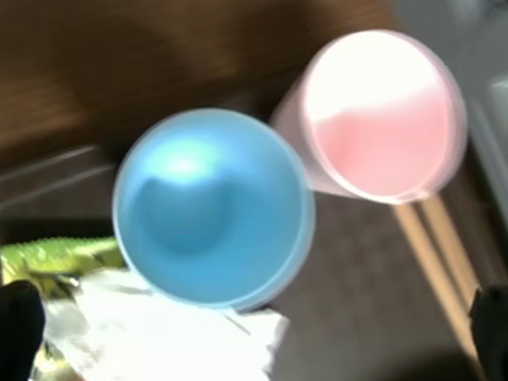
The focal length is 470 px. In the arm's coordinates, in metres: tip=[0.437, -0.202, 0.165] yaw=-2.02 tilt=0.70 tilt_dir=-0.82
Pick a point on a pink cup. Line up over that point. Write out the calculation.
Pink cup: pixel (369, 114)
Where the gripper would land: (187, 271)
Gap right in the image ≈ 0.099 m
Gap up in the image ≈ 0.078 m
Image right, in the arm's axes = (cos(yaw), sin(yaw)) = (cos(-2.02), sin(-2.02)) = (-0.434, -0.901)
Image up, in the arm's axes = (-sin(yaw), cos(yaw)) = (0.901, -0.434)
Move = gap right × image right + gap up × image up = 0.099 × (-0.434, -0.901) + 0.078 × (0.901, -0.434) = (0.027, -0.123) m
New position = tip + move = (0.437, -0.202) + (0.027, -0.123) = (0.464, -0.325) m
Length of the move = √(0.027² + (-0.123)²) = 0.126 m
Already lined up (within 0.02 m)? 0.126 ≥ 0.02, so no
